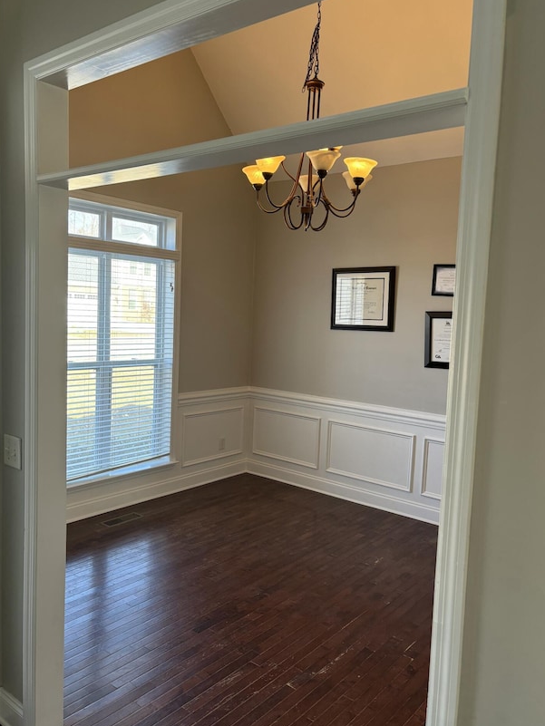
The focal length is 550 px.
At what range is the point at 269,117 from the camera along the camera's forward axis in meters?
4.86

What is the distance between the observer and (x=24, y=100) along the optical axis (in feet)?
6.28

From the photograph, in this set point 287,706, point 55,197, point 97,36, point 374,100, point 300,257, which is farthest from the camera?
point 300,257

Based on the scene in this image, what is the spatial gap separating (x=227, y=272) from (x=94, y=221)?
1.47 metres

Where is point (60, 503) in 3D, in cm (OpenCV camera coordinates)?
(-81, 53, 208)

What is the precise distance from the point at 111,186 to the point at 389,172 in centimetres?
226

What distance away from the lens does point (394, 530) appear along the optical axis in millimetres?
4290

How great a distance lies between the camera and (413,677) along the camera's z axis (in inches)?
99.7

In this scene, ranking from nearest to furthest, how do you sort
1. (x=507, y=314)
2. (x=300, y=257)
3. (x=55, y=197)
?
(x=507, y=314) → (x=55, y=197) → (x=300, y=257)

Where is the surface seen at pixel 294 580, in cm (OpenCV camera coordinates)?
(13, 135, 341)

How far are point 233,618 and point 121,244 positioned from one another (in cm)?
280

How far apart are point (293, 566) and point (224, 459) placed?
6.52ft

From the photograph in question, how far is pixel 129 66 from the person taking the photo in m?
1.74

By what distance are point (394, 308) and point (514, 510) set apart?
12.2ft

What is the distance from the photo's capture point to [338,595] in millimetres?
3262

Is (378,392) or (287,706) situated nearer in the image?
(287,706)

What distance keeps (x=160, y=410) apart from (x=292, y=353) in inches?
54.5

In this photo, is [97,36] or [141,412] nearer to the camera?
[97,36]

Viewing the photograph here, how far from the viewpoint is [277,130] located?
128 centimetres

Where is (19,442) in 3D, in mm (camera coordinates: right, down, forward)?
(-950, 300, 2054)

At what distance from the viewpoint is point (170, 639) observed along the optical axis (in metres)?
2.74

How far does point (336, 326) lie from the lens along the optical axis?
499cm

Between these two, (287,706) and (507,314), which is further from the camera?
(287,706)
